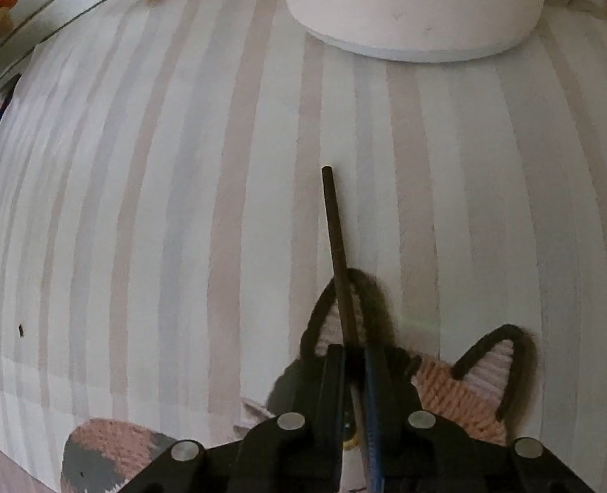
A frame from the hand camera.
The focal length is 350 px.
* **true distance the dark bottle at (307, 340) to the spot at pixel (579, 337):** Not in view.
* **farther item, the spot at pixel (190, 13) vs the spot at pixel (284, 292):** The spot at pixel (190, 13).
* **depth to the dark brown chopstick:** 13.5 centimeters.
